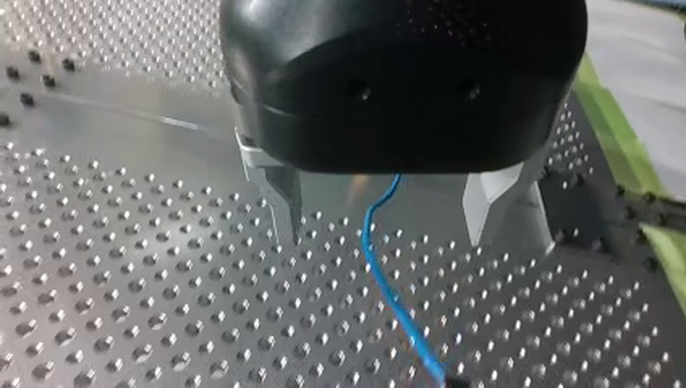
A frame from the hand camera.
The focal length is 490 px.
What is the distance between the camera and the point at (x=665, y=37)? 0.832 metres
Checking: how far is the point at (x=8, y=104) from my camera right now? 0.375 metres
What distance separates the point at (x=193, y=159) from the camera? 0.371 metres
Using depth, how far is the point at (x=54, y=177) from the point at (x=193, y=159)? 0.091 metres
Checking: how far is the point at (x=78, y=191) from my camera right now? 0.327 metres
